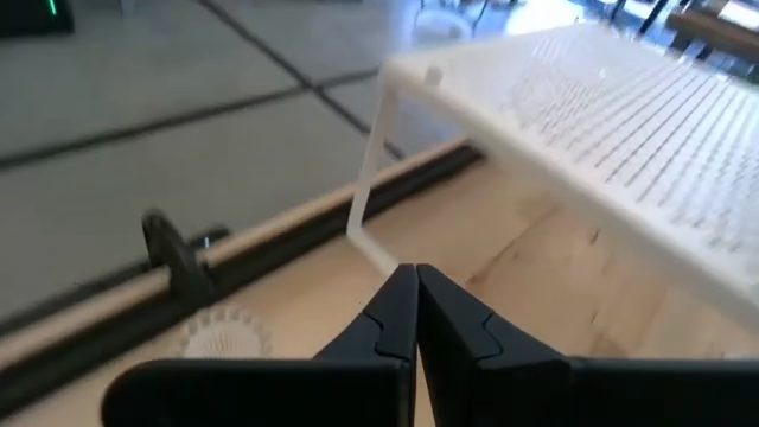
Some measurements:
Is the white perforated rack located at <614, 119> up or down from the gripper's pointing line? up
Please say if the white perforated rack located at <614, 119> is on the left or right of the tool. right
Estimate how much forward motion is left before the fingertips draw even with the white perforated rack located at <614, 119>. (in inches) 5.6
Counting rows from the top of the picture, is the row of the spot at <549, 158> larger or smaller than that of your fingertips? smaller
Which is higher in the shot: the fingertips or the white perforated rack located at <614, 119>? the white perforated rack located at <614, 119>
